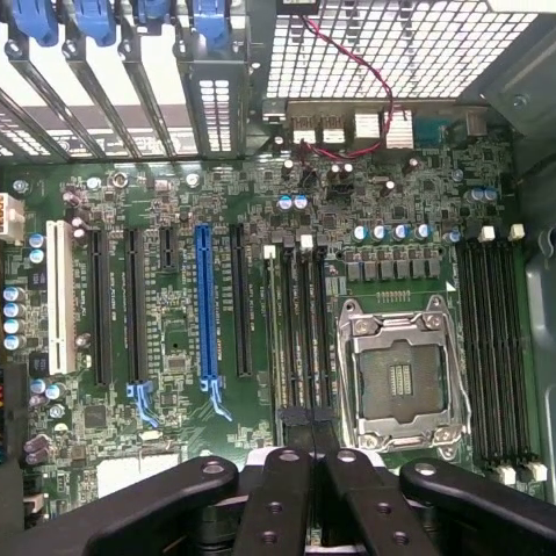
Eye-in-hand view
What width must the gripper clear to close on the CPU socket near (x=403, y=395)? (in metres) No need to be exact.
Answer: 0.08m
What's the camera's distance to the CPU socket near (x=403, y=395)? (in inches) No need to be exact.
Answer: 11in
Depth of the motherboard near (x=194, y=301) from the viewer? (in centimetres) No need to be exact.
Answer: 28cm
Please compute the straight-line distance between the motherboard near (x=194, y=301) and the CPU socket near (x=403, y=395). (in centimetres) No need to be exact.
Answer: 14cm
